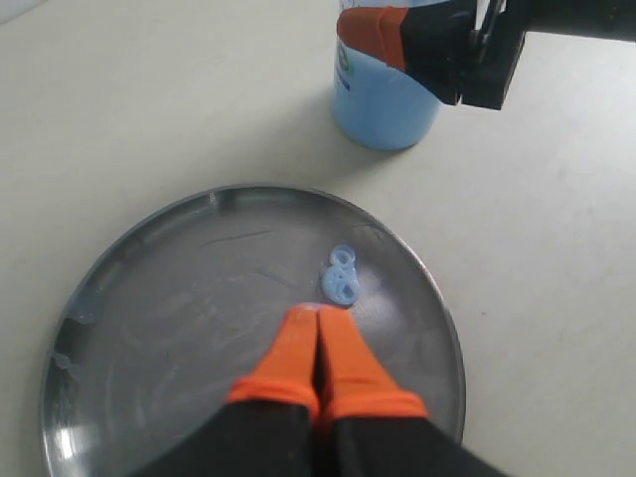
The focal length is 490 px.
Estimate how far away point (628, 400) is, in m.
0.317
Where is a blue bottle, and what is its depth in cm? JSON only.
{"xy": [383, 108], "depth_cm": 34.0}
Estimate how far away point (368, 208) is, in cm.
37.1
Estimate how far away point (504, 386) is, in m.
0.320
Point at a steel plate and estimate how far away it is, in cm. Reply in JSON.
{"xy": [177, 310], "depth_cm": 33.3}
